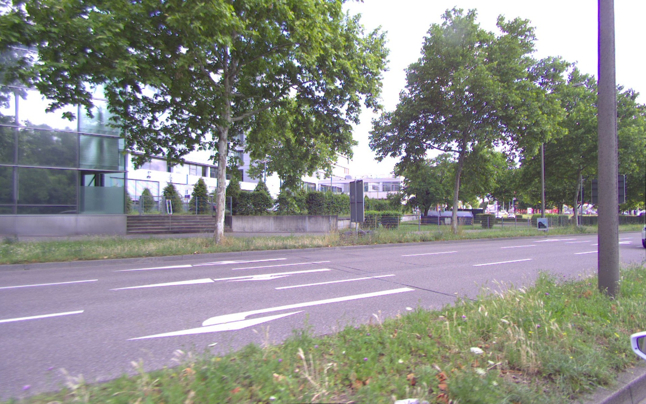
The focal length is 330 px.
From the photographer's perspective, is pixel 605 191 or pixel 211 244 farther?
pixel 605 191

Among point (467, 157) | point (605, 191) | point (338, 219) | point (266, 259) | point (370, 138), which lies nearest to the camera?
point (266, 259)

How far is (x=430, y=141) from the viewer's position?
21.1 metres

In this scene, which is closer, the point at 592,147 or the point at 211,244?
the point at 211,244

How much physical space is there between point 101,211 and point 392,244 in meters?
16.5

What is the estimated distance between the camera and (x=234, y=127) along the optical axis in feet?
51.2

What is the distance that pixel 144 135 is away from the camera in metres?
20.4

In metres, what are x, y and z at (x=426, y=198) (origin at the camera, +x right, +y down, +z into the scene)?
(12.39, -0.72, 40.72)

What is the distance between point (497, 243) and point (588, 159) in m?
22.0

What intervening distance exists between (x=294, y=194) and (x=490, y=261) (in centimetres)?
1755

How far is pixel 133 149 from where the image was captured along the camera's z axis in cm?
2006

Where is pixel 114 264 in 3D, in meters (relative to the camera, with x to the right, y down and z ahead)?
(-6.23, 1.71, 9.77)

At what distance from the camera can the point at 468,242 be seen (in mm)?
15939

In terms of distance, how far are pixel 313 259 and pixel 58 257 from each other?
7363 mm

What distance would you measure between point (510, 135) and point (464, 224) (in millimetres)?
6539

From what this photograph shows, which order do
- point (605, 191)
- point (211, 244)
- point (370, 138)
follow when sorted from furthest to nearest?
point (605, 191) → point (370, 138) → point (211, 244)

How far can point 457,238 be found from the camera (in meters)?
18.3

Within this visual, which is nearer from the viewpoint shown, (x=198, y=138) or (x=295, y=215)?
(x=198, y=138)

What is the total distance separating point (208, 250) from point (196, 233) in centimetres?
795

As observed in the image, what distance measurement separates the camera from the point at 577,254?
11115 millimetres

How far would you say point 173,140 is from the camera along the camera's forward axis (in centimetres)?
1512

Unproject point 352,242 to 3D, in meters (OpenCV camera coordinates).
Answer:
(1.21, 1.65, 14.75)

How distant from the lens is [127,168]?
19.9 meters
